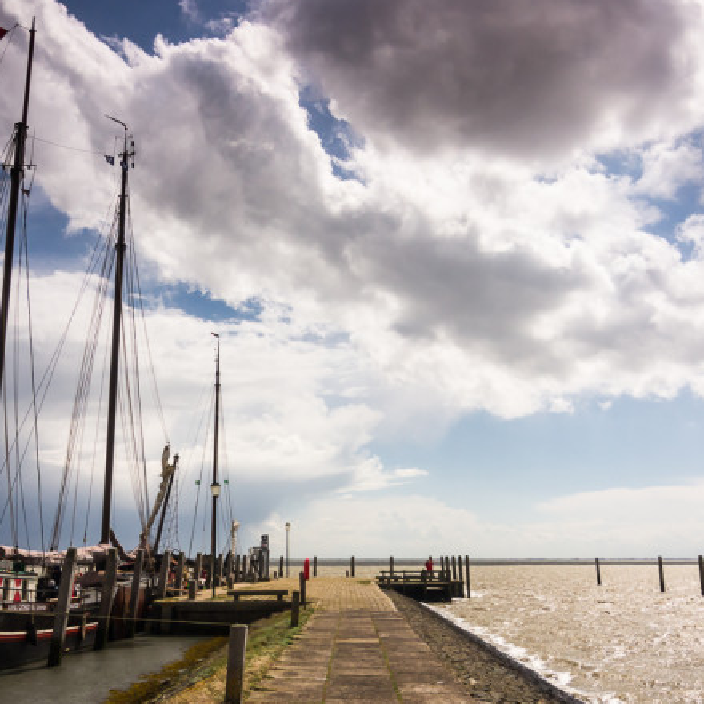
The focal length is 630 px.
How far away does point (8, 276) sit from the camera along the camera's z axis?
26640 millimetres

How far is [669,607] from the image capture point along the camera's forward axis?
44171 millimetres

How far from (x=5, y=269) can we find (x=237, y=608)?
17.4 m

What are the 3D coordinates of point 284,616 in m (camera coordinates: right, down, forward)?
(-2.52, 9.86, 23.17)

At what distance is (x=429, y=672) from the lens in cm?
1260

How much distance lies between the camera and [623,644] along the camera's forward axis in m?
25.3

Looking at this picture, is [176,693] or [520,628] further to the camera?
[520,628]

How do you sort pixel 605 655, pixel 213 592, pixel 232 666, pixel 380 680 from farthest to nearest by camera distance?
1. pixel 213 592
2. pixel 605 655
3. pixel 380 680
4. pixel 232 666

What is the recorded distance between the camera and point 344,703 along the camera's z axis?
9.87 m

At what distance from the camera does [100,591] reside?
84.3 ft

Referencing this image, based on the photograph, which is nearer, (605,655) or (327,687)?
(327,687)

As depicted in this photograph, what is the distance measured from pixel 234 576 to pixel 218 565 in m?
2.07

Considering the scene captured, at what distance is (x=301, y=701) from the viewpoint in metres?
9.88

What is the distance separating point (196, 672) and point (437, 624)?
46.8 ft

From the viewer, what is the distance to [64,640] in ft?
67.4

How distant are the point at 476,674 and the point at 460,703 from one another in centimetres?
509

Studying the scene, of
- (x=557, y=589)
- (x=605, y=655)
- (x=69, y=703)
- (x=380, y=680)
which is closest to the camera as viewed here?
(x=380, y=680)

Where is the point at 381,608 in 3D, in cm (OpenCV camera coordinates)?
(119, 1048, 2543)

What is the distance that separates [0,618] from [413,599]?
32.2 meters

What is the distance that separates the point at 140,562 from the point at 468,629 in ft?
50.9

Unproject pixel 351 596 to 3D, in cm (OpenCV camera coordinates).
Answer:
(-5, 1214, 3099)

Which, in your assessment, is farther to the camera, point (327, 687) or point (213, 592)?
point (213, 592)

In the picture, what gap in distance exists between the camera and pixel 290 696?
10209mm
